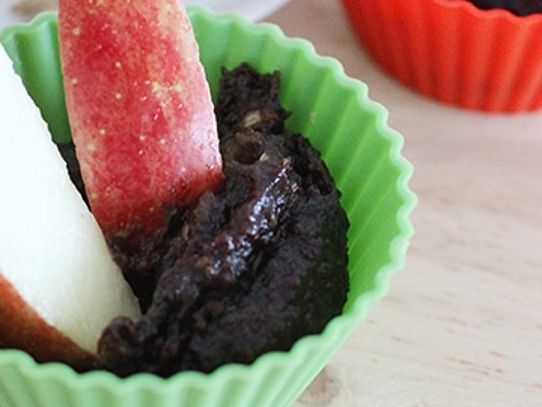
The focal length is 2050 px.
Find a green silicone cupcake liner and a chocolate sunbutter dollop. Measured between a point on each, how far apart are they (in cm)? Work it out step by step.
Green silicone cupcake liner: at (223, 394), depth ≈ 25.5 cm
Chocolate sunbutter dollop: at (238, 249), depth ≈ 26.3 cm
Difference across the image ≈ 1.7 cm
Depth difference = 26.3 - 25.5 = 0.8 cm
Distance = √(difference across the image² + depth difference²) = √(1.7² + 0.8²) = 1.9 cm
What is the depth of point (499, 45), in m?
0.325
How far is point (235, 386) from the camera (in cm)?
25.4
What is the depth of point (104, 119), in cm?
27.0
